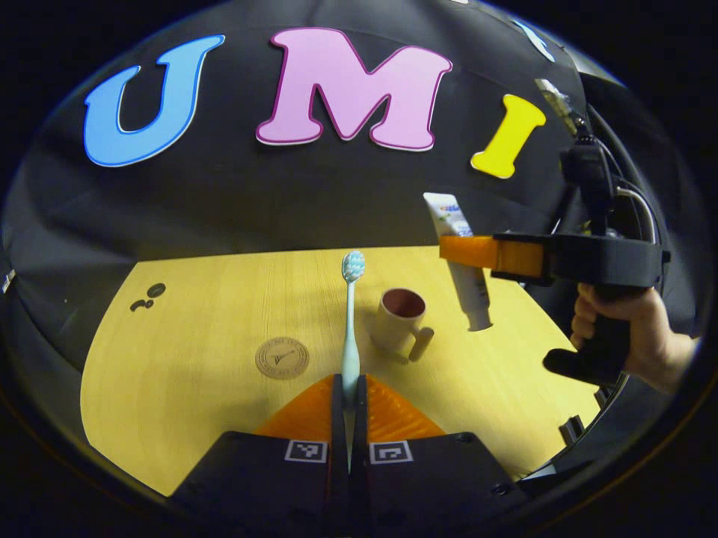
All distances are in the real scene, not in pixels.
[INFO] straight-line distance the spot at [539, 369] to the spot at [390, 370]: 0.329m
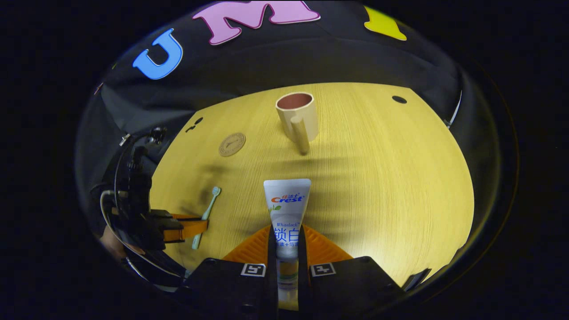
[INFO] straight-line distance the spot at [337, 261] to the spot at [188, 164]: 0.507m
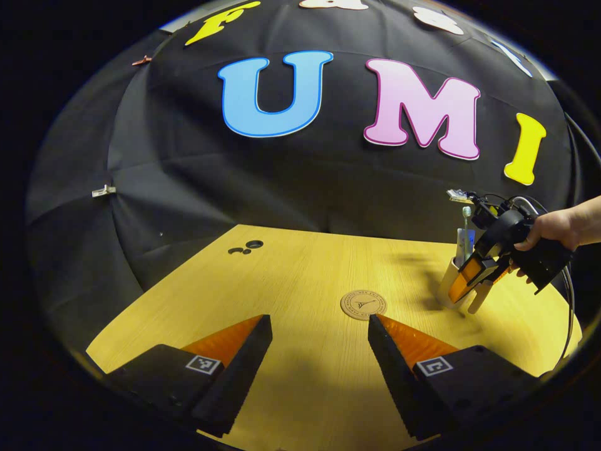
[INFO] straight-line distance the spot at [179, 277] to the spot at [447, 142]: 0.804m
